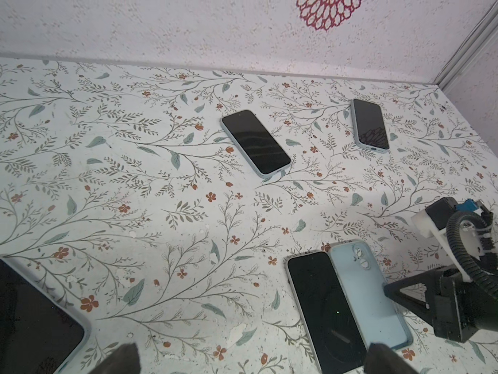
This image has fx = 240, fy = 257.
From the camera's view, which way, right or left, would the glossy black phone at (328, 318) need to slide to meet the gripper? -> left
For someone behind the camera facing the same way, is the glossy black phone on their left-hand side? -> no
